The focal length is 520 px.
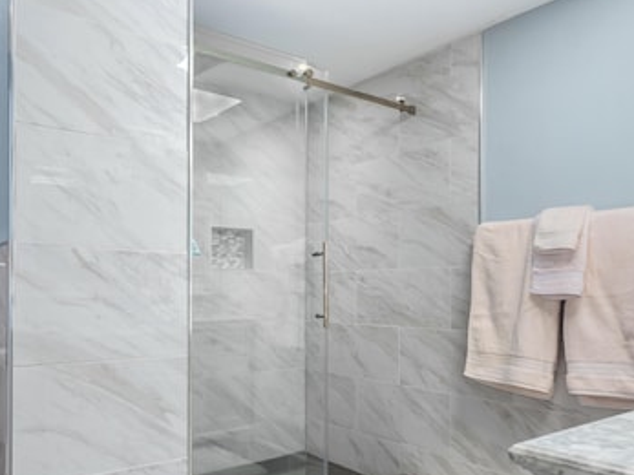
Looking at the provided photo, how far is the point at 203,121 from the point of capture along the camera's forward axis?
2.50 metres

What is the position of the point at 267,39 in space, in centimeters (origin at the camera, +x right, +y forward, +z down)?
(-26, 266, -98)

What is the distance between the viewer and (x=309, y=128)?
288cm

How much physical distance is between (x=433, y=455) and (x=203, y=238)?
5.19 feet

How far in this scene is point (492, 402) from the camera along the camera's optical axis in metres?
2.49

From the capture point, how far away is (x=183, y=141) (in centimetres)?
158

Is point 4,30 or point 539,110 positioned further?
point 539,110

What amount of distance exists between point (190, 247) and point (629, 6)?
75.1 inches

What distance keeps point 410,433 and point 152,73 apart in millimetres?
2172

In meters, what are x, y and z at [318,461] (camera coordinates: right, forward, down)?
(0.00, 2.83, 1.24)

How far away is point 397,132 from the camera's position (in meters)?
2.97

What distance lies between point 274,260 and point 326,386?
2.50 feet

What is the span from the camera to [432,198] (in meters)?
2.78

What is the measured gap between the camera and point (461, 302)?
2.63 meters

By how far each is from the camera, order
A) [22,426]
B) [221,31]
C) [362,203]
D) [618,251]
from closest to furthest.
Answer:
[22,426], [618,251], [221,31], [362,203]

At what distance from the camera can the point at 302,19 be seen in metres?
2.47

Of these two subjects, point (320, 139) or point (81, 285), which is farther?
point (320, 139)

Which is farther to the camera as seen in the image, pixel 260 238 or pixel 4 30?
pixel 260 238

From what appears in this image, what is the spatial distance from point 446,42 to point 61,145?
2.07 metres

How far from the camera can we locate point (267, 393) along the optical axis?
2794 mm

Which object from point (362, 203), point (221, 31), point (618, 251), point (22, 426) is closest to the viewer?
point (22, 426)

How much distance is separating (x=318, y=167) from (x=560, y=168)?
1.11 meters

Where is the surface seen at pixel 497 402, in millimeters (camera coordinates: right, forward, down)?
(798, 2469, 757)
